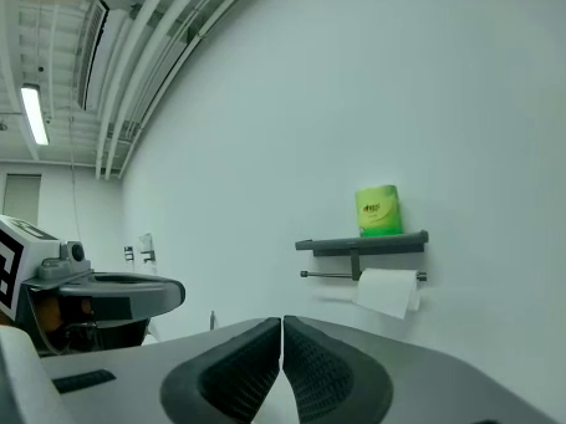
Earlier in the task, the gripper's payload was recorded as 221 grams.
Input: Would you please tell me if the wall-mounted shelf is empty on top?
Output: No, it isn't.
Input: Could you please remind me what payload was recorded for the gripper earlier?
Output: The recorded payload was 221 grams.
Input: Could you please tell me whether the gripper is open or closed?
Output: It looks closed.
Input: The green pack located at column 377, row 210 less wide than 0.1 meters? (Y/N)
Output: Y
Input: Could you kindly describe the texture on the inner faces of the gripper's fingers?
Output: The dark fingers have a ridged texture on their inner faces.
